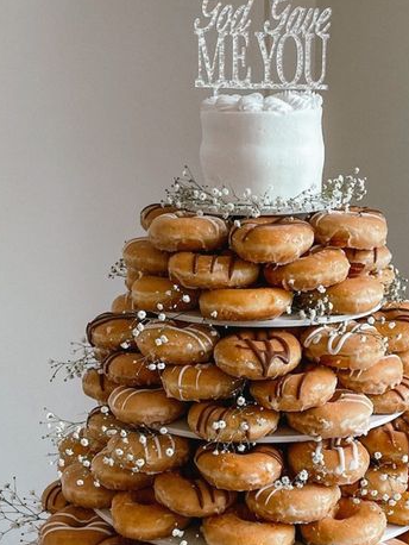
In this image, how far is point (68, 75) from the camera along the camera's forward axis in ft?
7.02

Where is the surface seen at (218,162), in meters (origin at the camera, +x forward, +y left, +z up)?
(1.21, -0.02, 0.15)

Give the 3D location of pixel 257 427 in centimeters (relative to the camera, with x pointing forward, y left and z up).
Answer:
(106, -6, -19)

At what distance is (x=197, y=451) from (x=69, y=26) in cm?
132

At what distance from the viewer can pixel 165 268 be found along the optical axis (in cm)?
121

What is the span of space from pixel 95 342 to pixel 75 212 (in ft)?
3.24

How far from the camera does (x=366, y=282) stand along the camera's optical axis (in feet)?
3.76

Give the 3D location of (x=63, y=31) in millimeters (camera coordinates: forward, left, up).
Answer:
(2116, 321, 549)

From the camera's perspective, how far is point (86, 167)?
2193 mm

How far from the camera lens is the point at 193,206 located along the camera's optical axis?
123 cm

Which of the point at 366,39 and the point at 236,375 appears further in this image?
the point at 366,39

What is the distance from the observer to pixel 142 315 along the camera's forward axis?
3.75 ft

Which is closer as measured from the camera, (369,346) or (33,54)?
(369,346)

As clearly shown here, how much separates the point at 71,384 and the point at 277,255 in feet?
4.24

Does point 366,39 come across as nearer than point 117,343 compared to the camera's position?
No

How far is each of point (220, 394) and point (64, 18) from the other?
4.26 feet

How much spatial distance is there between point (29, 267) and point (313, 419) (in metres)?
1.23

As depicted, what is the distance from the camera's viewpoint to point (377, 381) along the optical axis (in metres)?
1.12

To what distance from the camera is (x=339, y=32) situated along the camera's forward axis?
2362mm

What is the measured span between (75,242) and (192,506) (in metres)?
1.24

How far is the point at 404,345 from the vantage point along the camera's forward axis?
1.22 meters
